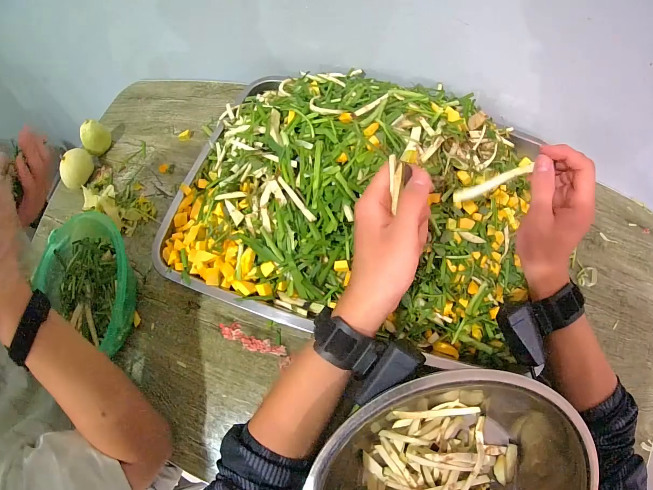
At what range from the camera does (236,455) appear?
254 millimetres

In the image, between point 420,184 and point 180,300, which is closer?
point 420,184

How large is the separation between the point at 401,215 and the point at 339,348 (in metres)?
0.120

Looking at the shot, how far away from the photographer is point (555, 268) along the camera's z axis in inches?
9.62

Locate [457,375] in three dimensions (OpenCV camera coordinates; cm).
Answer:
(10.2, 10.5, 23.4)

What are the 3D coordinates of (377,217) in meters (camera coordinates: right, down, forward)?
(0.041, -0.022, 0.263)

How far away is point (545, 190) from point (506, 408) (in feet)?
0.773

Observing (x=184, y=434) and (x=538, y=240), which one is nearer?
(x=538, y=240)

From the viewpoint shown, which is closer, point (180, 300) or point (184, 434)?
point (184, 434)

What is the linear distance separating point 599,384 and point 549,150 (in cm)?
23.9

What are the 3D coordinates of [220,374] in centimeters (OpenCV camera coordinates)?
(-13.5, 15.3, 36.8)

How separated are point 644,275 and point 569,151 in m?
0.327

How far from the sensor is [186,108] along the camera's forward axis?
0.554 meters

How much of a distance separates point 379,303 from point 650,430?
461 mm

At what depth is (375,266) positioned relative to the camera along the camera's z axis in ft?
0.847

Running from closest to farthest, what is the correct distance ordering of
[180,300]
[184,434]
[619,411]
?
[619,411]
[184,434]
[180,300]

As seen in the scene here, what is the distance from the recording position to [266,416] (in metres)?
0.266

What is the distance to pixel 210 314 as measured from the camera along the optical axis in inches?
15.68

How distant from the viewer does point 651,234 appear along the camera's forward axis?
349mm

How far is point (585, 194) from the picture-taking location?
212 millimetres

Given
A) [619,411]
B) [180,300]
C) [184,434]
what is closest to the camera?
[619,411]

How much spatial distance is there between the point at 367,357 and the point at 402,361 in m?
0.031

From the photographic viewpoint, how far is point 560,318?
0.835ft
